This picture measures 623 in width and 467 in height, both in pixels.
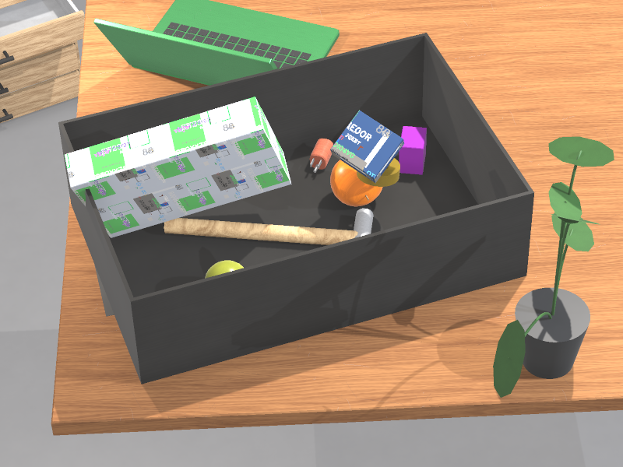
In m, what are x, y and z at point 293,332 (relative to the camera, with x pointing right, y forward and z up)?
(-0.025, 2.557, -0.143)

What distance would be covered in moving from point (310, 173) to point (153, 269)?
318 millimetres

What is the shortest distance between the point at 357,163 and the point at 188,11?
24.81 inches

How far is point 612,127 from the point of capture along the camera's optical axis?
2895 millimetres

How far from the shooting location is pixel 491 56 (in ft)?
9.952

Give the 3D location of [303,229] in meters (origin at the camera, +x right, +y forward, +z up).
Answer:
(-0.012, 2.695, 0.005)

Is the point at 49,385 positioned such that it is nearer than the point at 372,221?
No

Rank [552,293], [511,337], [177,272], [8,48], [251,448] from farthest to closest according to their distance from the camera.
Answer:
1. [8,48]
2. [251,448]
3. [177,272]
4. [552,293]
5. [511,337]

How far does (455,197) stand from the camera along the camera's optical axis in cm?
277.8

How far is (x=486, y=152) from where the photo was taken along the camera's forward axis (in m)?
2.668

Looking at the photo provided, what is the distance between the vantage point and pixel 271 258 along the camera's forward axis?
105.83 inches

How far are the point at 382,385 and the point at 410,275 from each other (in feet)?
0.558

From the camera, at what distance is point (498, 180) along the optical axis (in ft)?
8.700

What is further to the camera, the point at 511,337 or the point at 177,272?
the point at 177,272

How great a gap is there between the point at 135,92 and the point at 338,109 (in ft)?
1.208

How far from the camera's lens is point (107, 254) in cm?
251.1

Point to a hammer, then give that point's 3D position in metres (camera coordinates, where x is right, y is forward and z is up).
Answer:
[271, 230], at (-0.061, 2.698, 0.004)

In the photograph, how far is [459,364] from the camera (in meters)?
2.531

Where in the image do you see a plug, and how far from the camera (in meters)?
(321, 154), 2.811 meters
